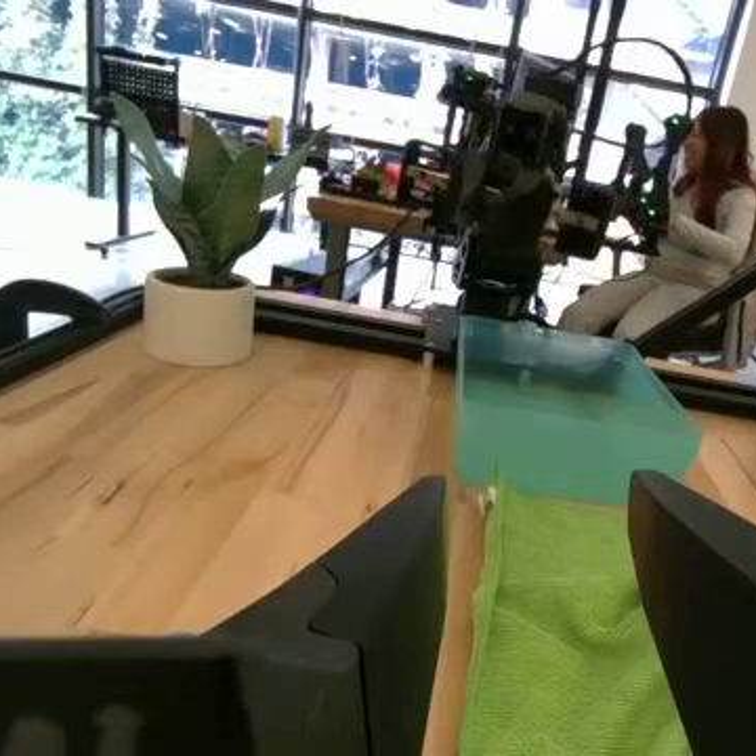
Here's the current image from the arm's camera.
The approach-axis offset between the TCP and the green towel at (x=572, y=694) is 6.1 in.
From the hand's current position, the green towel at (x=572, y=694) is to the right.
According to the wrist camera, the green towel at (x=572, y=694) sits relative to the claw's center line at 7.6 in down.
